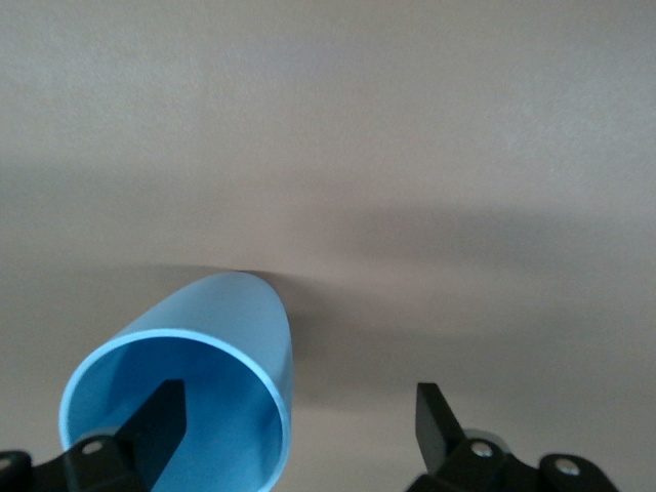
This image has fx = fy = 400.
Image vertical correction to aim the jaws at the cup at (234, 321): up
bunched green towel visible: no
